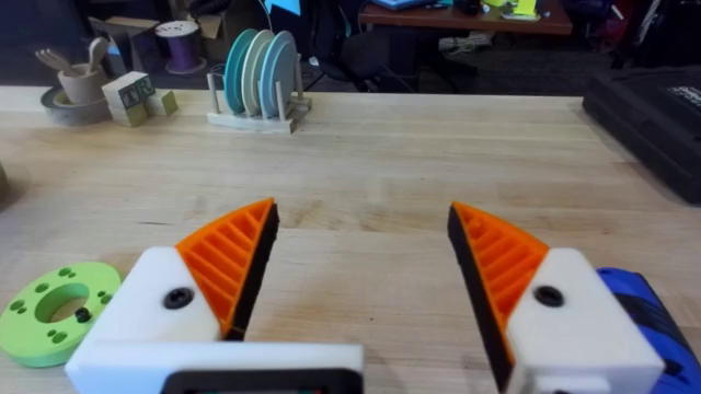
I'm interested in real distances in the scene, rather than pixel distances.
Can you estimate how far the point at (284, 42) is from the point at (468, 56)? About 2326 mm.
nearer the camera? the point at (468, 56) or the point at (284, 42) The point at (284, 42).
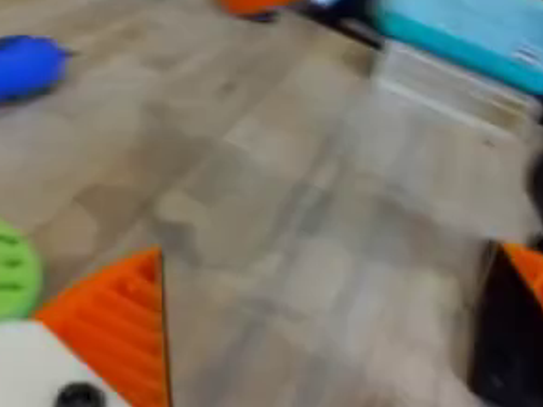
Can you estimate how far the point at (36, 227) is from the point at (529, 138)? About 686 mm.
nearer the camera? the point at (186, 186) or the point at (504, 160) The point at (186, 186).
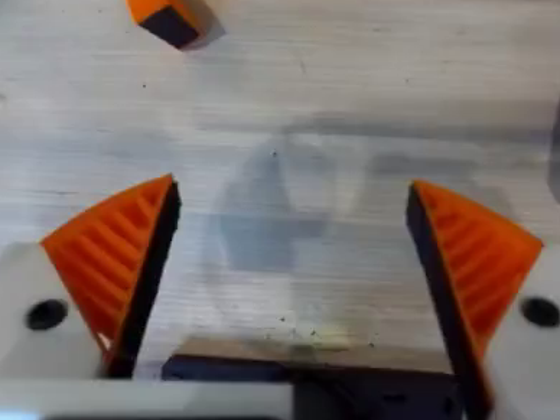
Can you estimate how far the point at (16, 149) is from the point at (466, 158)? About 297 mm.
